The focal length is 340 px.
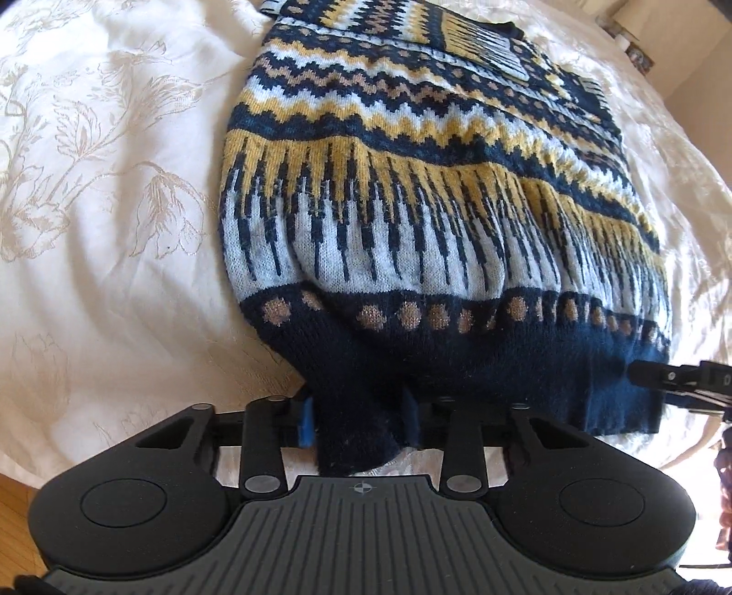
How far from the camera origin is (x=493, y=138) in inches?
7.90

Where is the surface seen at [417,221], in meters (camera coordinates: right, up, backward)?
(0.026, 0.039, -0.156)

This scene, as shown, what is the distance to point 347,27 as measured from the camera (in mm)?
221

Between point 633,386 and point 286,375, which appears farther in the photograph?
point 633,386

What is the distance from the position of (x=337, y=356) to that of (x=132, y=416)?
0.102 meters

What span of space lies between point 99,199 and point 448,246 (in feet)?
0.574

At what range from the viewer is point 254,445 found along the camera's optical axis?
2.95 inches

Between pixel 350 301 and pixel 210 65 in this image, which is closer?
pixel 350 301

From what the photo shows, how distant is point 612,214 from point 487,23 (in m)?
0.308

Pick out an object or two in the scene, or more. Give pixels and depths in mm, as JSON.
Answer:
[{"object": "bed", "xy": [115, 192], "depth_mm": 128}, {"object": "patterned sweater", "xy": [439, 220], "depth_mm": 160}]

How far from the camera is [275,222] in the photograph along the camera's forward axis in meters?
0.142

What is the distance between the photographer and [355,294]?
140mm

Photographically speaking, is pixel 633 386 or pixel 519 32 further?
pixel 519 32

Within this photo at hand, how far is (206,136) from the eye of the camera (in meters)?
0.146

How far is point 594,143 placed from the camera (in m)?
0.256

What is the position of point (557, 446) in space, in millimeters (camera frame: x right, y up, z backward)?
(52, -38, -74)

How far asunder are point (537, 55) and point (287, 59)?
33.4 cm

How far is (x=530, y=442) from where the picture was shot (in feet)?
0.235
